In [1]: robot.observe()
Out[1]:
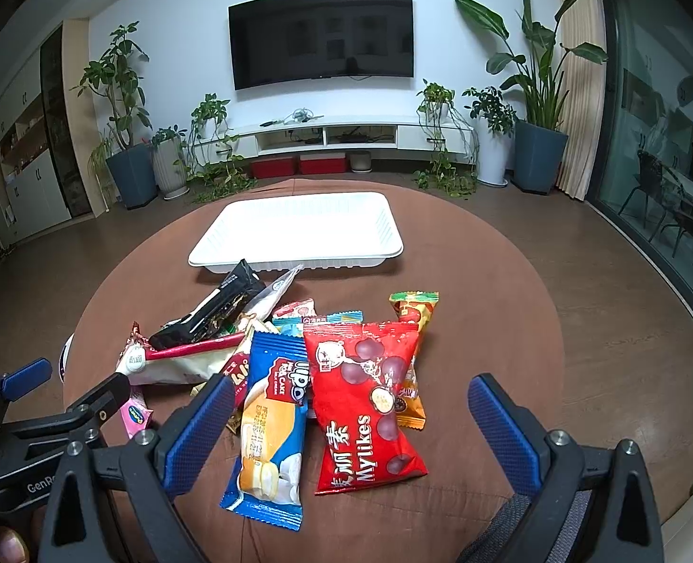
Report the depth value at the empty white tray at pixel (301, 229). It's 42.2 centimeters away.
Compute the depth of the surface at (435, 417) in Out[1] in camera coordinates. Maybe 19.0 centimeters.
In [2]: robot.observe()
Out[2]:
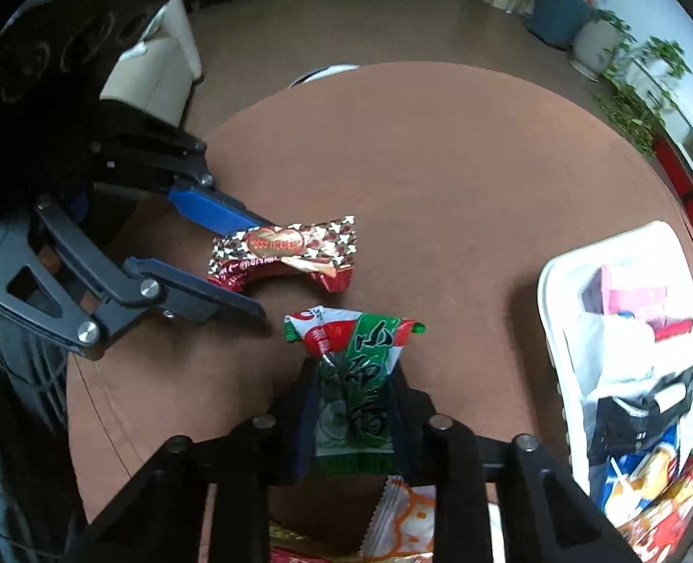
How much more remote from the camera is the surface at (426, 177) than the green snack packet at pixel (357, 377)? The surface at (426, 177) is 4.8 centimeters farther back.
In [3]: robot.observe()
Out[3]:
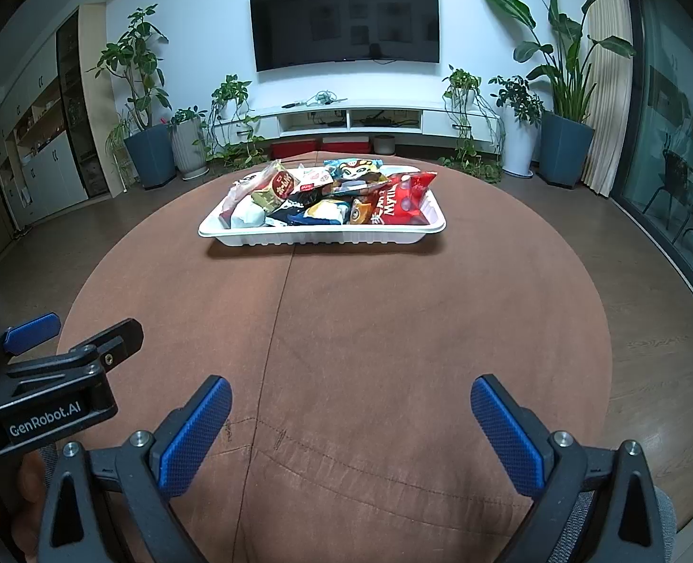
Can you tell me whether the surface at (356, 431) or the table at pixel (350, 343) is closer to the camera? The surface at (356, 431) is closest.
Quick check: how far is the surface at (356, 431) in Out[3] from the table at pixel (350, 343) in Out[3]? Best guess: 6.7 centimeters.
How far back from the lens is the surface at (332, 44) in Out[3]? Roughly 156.7 centimeters from the viewpoint.
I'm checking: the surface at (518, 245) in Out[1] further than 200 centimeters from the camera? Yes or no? no
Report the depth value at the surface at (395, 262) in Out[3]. Around 27.8 centimeters.
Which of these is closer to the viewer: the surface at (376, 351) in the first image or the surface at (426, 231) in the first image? The surface at (376, 351) in the first image is nearer.
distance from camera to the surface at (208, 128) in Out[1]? Maybe 182.0 centimeters.
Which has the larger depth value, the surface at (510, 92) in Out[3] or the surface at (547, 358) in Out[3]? The surface at (510, 92) in Out[3], by depth.
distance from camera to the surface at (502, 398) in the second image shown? The camera is 11.1 centimeters from the surface at (502, 398) in the second image shown.
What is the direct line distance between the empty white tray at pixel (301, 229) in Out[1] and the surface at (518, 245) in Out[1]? Approximately 128.2 centimeters.
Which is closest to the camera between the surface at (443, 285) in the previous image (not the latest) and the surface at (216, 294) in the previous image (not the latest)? The surface at (216, 294) in the previous image (not the latest) is nearer the lens.
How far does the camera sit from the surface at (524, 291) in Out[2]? Maybe 12.7 centimeters.
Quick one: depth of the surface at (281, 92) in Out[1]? The depth is 182.2 centimeters.
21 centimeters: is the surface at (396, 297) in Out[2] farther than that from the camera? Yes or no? no
